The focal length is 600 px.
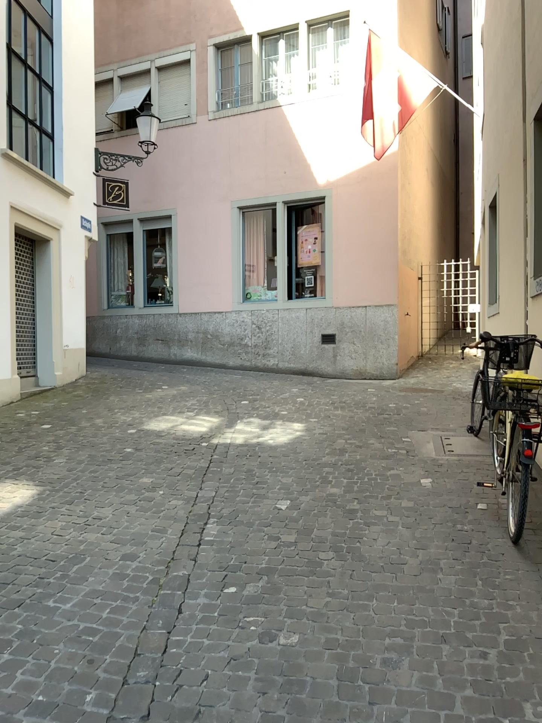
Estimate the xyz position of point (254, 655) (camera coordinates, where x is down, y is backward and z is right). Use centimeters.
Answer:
(117, -239, -7)

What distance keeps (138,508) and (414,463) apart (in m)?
2.22

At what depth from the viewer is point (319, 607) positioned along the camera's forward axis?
2.73 m

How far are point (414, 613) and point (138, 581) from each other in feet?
4.45

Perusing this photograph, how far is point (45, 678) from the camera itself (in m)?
2.29

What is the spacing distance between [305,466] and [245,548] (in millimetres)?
1592

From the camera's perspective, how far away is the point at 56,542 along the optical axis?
11.4 ft

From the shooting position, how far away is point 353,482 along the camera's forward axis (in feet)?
14.7

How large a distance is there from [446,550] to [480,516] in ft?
1.93

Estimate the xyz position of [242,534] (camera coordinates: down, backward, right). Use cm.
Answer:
(105, -364, -18)

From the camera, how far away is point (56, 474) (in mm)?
4715

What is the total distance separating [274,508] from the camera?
159 inches

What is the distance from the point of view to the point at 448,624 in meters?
2.55

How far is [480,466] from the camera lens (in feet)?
15.6

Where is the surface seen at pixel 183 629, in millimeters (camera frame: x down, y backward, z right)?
(1162, -2600, -381)

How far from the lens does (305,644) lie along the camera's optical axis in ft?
8.03
